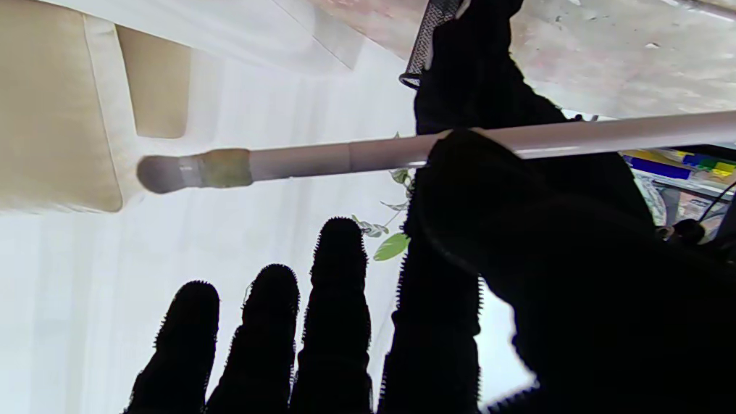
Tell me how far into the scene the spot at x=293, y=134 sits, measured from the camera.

Roughly 67.2 cm

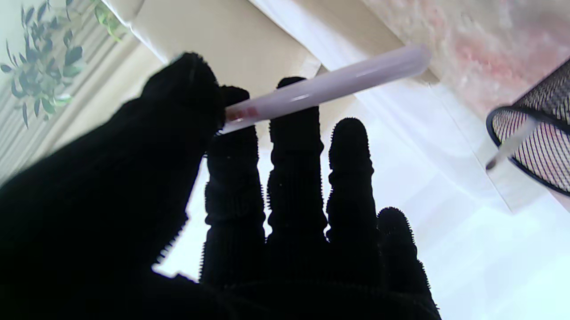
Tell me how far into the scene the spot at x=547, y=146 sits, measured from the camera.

Roughly 17.8 cm

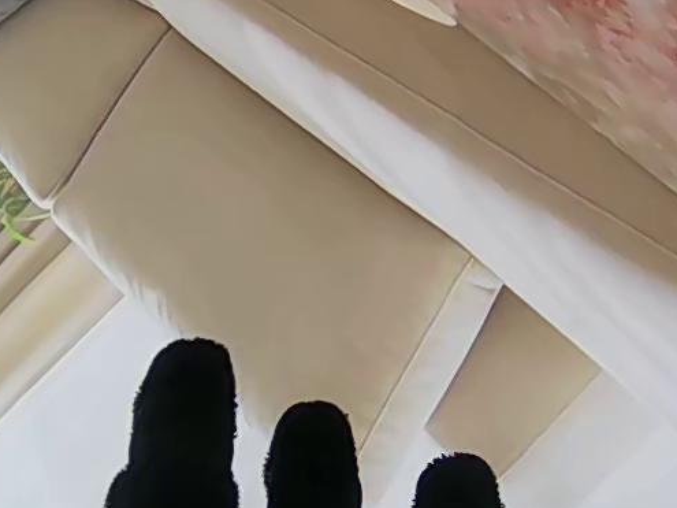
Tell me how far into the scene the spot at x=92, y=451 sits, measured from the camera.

Roughly 59.6 cm

